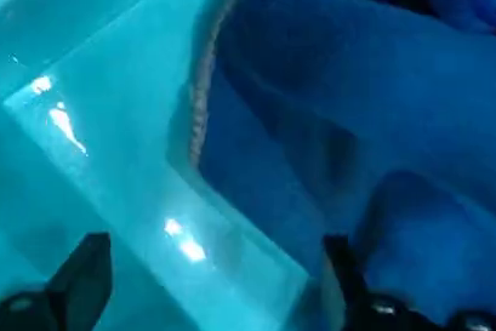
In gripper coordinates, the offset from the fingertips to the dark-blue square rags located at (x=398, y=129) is 2.2 inches right, 1.7 inches up and 0.3 inches back.
